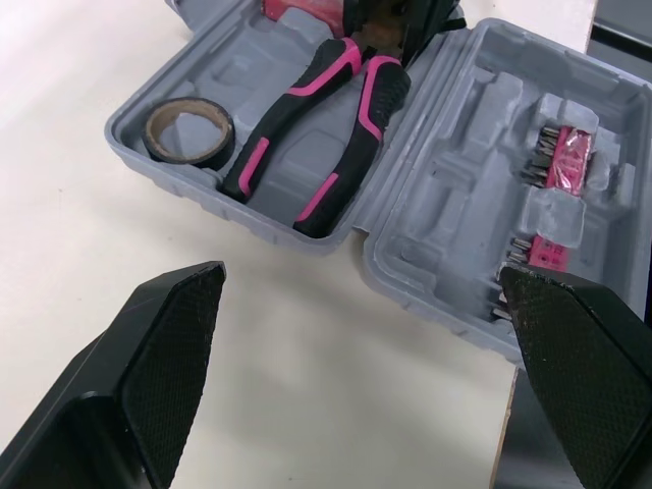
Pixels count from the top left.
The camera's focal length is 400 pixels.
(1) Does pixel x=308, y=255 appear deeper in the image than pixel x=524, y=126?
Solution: no
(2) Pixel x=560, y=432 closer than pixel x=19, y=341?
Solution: yes
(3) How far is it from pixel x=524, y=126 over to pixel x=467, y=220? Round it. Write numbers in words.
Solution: eight centimetres
